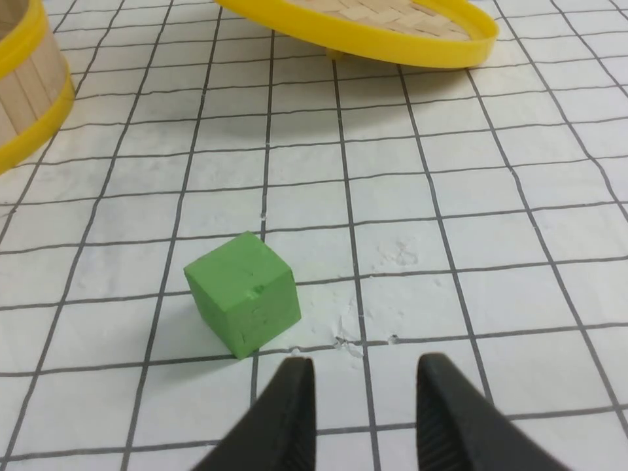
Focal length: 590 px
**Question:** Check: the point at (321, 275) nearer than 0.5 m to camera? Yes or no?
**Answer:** yes

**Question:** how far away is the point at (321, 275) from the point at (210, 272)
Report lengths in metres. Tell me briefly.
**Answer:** roughly 0.063 m

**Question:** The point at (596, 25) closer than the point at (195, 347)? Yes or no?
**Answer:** no

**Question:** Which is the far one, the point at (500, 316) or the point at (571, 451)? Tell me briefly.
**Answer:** The point at (500, 316) lies farther out.

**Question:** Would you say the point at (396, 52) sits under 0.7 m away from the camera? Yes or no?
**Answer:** yes

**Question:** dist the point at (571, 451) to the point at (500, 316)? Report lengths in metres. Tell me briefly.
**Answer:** Around 0.066 m, point to point.

